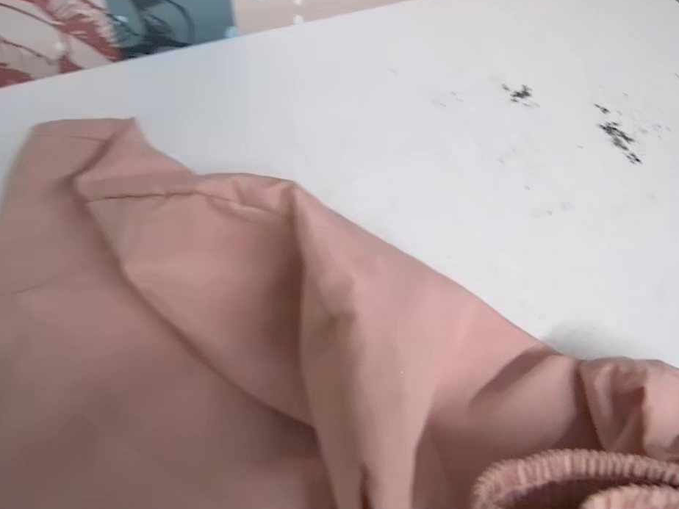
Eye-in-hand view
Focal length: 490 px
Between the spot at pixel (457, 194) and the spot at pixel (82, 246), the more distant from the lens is the spot at pixel (457, 194).
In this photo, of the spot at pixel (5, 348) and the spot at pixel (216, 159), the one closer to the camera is the spot at pixel (5, 348).
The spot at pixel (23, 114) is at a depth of 32.8 cm.
